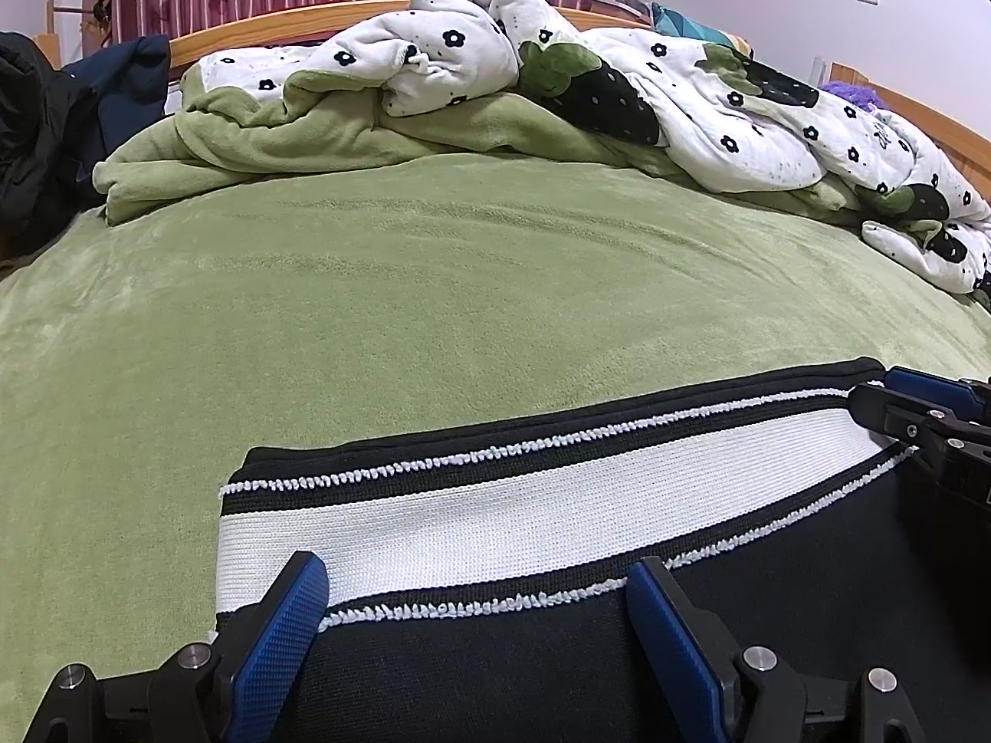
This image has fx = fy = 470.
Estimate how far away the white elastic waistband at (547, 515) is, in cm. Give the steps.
Actual size ≈ 2.7 cm
Endpoints: (539, 471), (557, 570)
Apparent size = √((557 - 539)² + (570 - 471)²) = 101 px
Depth = focal length × actual size / apparent size = 470 × 2.7 / 101 = 12.6 cm
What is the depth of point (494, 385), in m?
0.22
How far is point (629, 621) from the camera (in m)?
0.10
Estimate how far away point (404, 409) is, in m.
0.20
